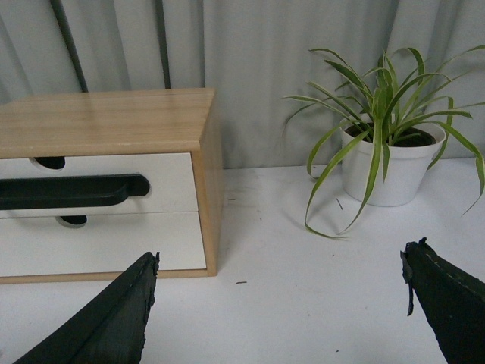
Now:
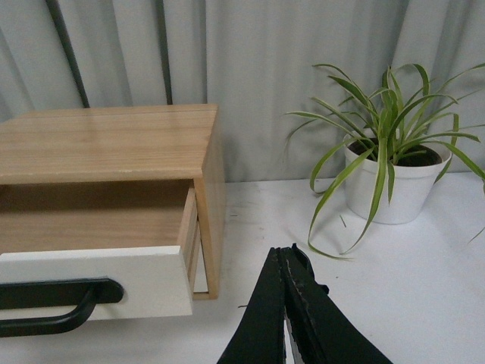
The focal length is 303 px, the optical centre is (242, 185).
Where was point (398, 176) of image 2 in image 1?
[393, 156]
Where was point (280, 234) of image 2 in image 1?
[278, 216]
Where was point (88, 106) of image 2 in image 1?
[86, 91]
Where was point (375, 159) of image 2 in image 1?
[370, 140]
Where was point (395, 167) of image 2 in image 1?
[390, 148]
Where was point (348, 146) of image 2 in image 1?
[345, 130]
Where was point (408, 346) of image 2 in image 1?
[402, 317]
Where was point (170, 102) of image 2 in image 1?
[169, 87]
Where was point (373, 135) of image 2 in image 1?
[369, 119]
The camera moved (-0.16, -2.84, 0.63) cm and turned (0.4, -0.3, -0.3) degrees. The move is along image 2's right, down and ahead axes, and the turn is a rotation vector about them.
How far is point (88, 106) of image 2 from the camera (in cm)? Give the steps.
Same point in image 1: (86, 91)
Lens distortion: small
Without the rotation = (86, 91) rotated by (-0.4, 0.3, 0.3) degrees = (89, 93)
Parallax in y = 93 - 106 = -13 px
Pixels from centre = 93 - 185 = -92 px
Depth = (focal length * move down - pixels from centre * move ahead) / parallax = (303 * (-2.84) - (-92) * 0.63) / (-13) = (-860.52 - (-57.96)) / (-13) = -802.56 / (-13) = 61.7 cm
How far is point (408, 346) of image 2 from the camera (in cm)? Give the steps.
Same point in image 1: (402, 317)
Lens distortion: small
Without the rotation = (402, 317) rotated by (-0.4, 0.3, 0.3) degrees = (404, 321)
Parallax in y = 321 - 346 = -25 px
Pixels from centre = 321 - 185 = 136 px
Depth = (focal length * move down - pixels from centre * move ahead) / parallax = (303 * (-2.84) - 136 * 0.63) / (-25) = (-860.52 - 85.68) / (-25) = -946.2 / (-25) = 37.8 cm
